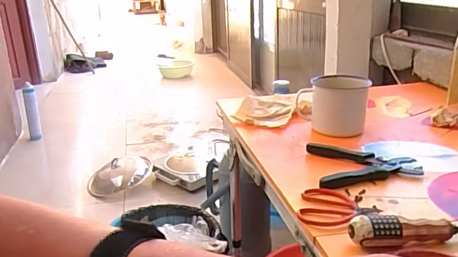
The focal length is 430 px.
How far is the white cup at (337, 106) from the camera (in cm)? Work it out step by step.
Edges: (295, 104), (367, 104)
Actual size parallel to the image plane ≈ 14.1 cm
Size in pixels = 367 - 295 = 72 px
Distance from the camera = focal length · actual size / size in pixels = 430 · 14.1 / 72 = 84.2 cm
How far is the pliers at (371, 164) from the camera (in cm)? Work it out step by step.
Edges: (306, 149), (422, 167)
Actual size parallel to the image plane ≈ 18.1 cm
Size in pixels = √((422 - 306)² + (167 - 149)²) = 117 px
Distance from the camera = focal length · actual size / size in pixels = 430 · 18.1 / 117 = 66.5 cm
